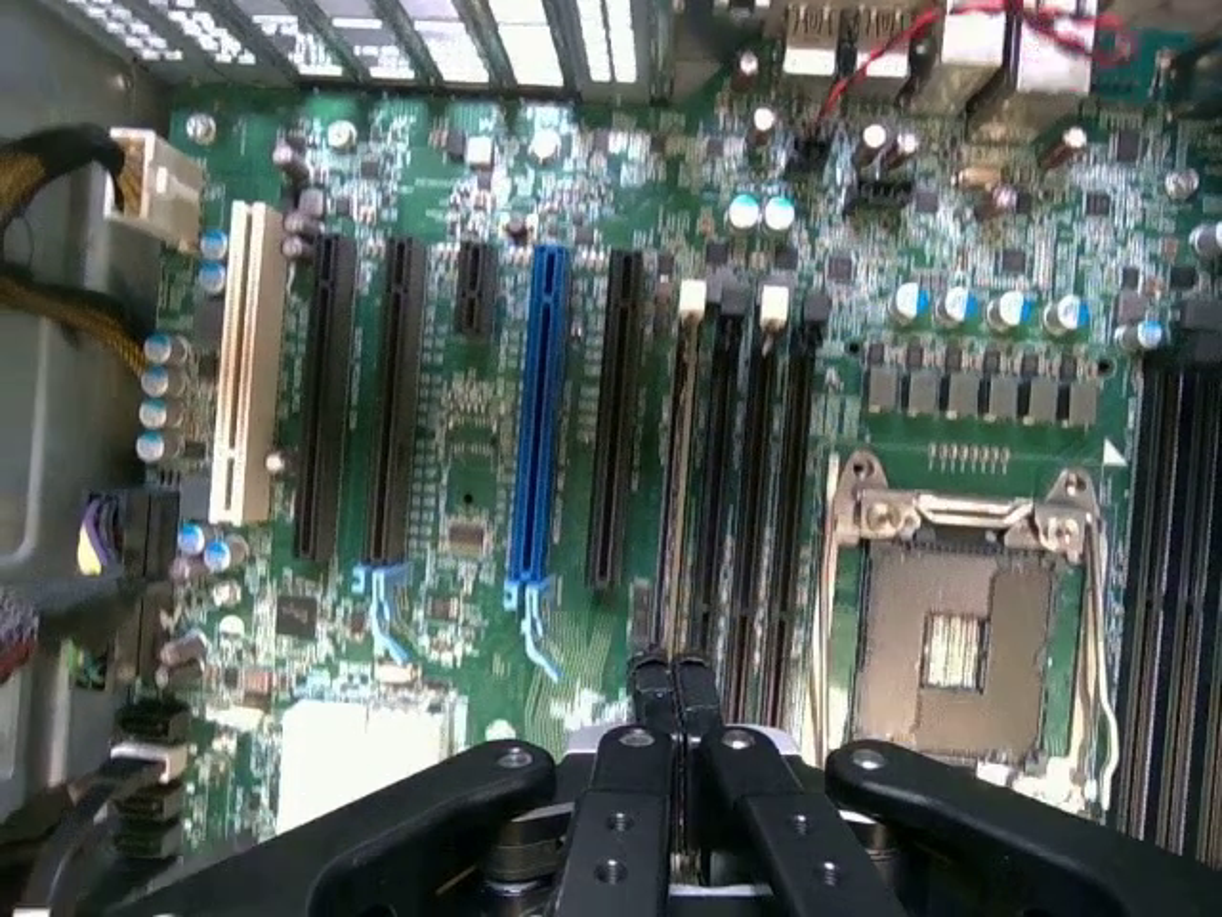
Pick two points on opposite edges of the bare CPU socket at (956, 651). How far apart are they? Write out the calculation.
Physical size ≈ 4.8 cm
Edge pixels: (864, 643), (1042, 660)
Size in the image = √((1042 - 864)² + (660 - 643)²) = 179 px
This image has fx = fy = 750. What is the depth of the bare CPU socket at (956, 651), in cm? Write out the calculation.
Depth = focal length × physical size / size in the image = 750 × 4.8 / 179 = 20.1 cm
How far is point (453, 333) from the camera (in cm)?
20.5
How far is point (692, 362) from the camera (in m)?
0.199
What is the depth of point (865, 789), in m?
0.098
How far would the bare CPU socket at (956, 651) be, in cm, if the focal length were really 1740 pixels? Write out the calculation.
Depth = focal length × physical size / size in the image = 1740 × 4.8 / 179 = 46.7 cm
